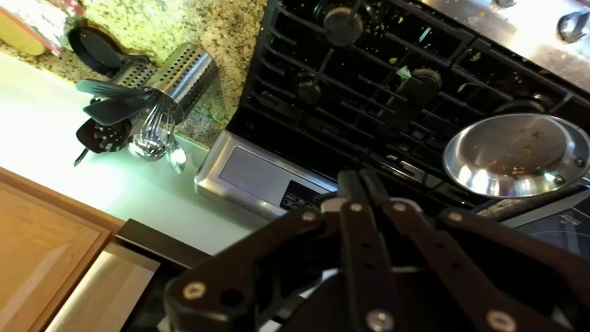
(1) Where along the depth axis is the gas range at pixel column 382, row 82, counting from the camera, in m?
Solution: about 0.745 m
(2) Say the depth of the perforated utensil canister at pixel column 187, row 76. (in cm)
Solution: about 81.3 cm
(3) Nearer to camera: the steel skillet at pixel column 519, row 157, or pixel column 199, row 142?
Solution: the steel skillet at pixel column 519, row 157
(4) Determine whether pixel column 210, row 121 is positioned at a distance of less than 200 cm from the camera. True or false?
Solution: true
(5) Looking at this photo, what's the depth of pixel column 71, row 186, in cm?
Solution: about 85.4 cm
